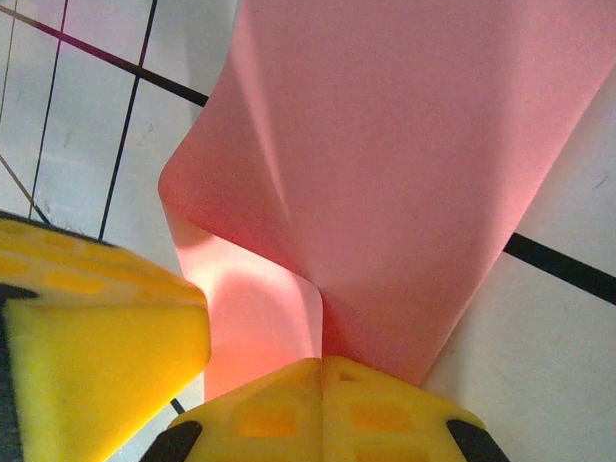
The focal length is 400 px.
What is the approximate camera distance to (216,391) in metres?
0.119

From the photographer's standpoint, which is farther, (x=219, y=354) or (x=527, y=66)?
(x=219, y=354)

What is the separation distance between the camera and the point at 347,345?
0.306 feet

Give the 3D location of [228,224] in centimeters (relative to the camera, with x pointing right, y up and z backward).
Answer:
(-2.3, 0.2, -11.6)

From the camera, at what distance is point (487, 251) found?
74 millimetres

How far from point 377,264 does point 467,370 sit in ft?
0.092

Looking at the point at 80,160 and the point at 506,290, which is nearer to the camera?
the point at 506,290

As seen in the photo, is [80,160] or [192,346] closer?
[192,346]

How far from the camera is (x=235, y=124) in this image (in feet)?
0.398

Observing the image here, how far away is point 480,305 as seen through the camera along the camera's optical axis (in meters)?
0.074

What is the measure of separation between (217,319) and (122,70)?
122mm

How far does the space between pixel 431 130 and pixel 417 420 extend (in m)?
0.055

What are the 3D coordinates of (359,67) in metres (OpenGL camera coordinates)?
(0.012, 0.039, -0.093)

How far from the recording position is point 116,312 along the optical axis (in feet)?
0.235

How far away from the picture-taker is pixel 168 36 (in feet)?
0.486

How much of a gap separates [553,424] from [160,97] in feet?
0.506

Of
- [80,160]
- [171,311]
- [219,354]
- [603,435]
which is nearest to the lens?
[603,435]

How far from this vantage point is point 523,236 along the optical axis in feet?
0.229

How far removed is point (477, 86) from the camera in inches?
2.97

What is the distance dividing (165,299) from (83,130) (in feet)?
0.503

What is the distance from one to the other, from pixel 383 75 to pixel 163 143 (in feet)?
0.304

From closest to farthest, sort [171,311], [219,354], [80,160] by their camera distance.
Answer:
[171,311] → [219,354] → [80,160]

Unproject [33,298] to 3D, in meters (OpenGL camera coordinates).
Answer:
(-0.044, -0.011, -0.062)
